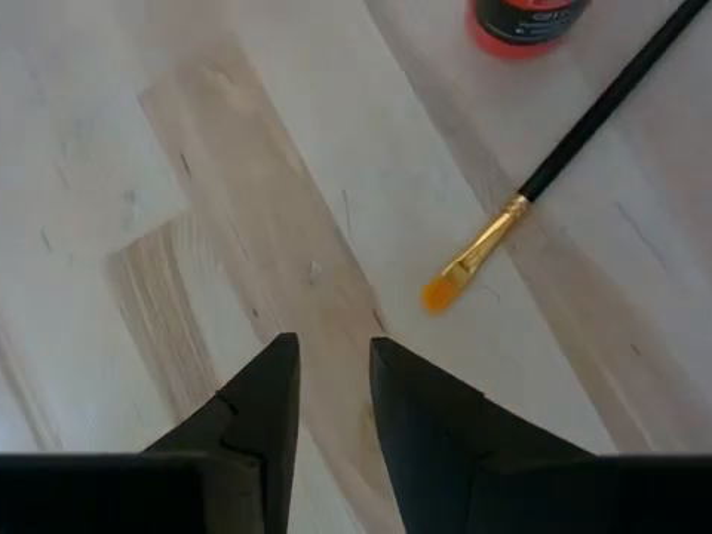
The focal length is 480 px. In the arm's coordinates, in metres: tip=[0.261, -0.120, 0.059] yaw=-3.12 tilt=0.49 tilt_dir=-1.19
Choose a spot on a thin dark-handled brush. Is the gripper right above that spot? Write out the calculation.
Thin dark-handled brush: pixel (583, 141)
Where the gripper would land: (351, 344)
Offset right in the picture ≈ 0.075 m
Offset up in the picture ≈ 0.063 m
Picture right, in the arm's axes = (cos(yaw), sin(yaw)) = (cos(-3.12), sin(-3.12)) = (-1.000, -0.022)
Picture up, in the arm's axes = (-sin(yaw), cos(yaw)) = (0.022, -1.000)
Move = offset right · picture right + offset up · picture up = 0.075 · (-1.000, -0.022) + 0.063 · (0.022, -1.000) = (-0.074, -0.065) m
Goal = tip + move = (0.261, -0.120) + (-0.074, -0.065) = (0.187, -0.185) m
Length of the move = √((-0.074)² + (-0.065)²) = 0.098 m
Lined up (within 0.02 m)? 0.098 ≥ 0.02, so no
